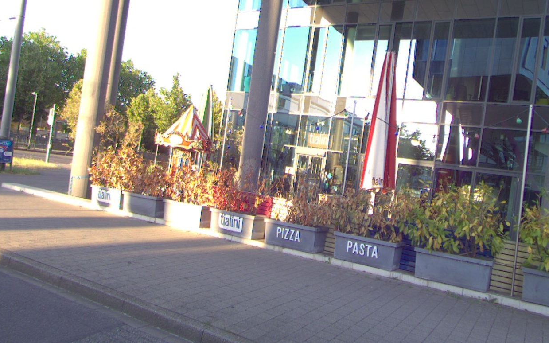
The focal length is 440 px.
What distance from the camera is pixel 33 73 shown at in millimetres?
58765

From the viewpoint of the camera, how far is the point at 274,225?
293 inches

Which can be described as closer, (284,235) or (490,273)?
(490,273)

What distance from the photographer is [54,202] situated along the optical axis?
34.7 feet

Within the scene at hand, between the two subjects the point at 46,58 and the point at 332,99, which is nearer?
the point at 332,99

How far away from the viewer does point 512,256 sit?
6.15 metres

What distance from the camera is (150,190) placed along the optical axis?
30.5 ft

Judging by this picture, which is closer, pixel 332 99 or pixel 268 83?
pixel 268 83

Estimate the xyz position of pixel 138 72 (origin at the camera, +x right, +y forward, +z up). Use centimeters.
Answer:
(-2304, 7515, 1608)

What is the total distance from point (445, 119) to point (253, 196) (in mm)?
8896

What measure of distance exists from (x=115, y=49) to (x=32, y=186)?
4.79m

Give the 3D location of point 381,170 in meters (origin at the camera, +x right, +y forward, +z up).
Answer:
(2.55, 10.29, 0.01)

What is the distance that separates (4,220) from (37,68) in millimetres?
59606

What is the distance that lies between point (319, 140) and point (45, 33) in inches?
2643

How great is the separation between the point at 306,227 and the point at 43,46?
7518cm

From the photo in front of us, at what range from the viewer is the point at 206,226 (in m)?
8.56

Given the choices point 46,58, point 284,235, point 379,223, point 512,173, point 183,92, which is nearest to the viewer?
point 379,223

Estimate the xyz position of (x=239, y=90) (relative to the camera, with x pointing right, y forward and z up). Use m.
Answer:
(-1.52, 19.49, 3.45)

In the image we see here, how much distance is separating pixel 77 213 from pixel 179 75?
940 inches

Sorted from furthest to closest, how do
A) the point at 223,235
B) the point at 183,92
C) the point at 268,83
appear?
the point at 183,92 → the point at 268,83 → the point at 223,235

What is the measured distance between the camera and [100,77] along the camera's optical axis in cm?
1174

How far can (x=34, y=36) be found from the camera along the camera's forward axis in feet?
235

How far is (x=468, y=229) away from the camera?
5787 millimetres
